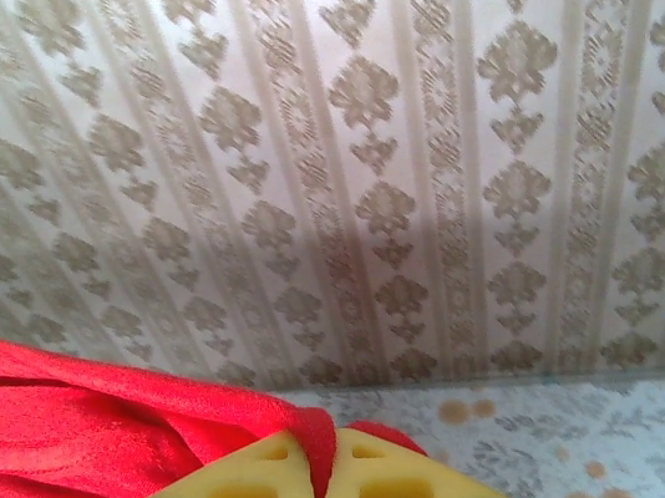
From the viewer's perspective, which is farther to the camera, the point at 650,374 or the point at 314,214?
the point at 650,374

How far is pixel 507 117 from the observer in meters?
0.48

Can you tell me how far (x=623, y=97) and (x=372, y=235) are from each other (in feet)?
0.92

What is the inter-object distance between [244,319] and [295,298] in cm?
9.0

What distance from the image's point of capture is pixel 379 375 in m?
0.73

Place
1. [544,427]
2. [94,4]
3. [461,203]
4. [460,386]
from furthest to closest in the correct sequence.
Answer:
[460,386]
[544,427]
[461,203]
[94,4]

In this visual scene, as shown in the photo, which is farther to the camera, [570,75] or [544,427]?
[544,427]

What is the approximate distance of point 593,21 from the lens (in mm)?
426

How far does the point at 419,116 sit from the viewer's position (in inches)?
19.26

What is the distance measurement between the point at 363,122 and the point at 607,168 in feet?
0.83

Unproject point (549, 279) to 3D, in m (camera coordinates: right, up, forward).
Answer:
(0.262, -0.037, 0.596)

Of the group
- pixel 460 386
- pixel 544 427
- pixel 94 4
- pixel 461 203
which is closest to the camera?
pixel 94 4

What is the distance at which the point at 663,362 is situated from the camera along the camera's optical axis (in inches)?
26.01

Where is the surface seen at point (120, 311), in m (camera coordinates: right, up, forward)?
(-0.317, -0.094, 0.708)

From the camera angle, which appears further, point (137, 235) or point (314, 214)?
point (137, 235)

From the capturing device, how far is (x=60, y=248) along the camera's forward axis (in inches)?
25.32

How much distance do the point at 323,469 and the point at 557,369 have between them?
705 millimetres

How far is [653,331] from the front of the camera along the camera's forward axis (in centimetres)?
62.9

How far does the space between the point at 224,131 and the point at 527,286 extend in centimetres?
40.4

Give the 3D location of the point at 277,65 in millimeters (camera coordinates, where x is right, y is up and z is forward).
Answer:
(-54, 176, 472)

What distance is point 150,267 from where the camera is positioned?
25.51 inches

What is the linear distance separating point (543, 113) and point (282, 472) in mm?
484

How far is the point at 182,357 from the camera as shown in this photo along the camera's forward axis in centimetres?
75.8
